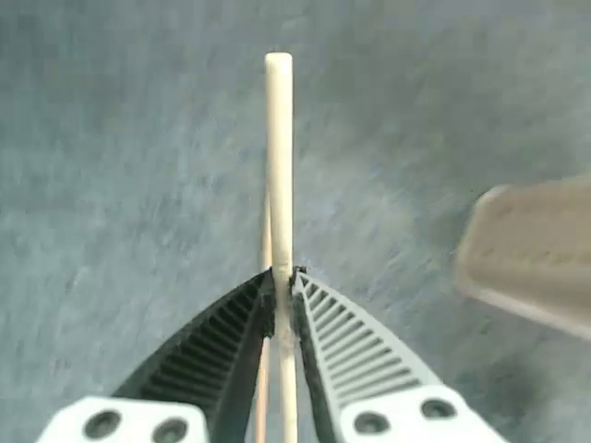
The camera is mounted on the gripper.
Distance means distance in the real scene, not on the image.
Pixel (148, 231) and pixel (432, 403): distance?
22.5 centimeters

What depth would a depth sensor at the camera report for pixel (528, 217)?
24.0 centimeters

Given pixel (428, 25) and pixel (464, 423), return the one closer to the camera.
Pixel (464, 423)

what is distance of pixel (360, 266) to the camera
27.5 centimeters

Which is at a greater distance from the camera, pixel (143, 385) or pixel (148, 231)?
Pixel (148, 231)

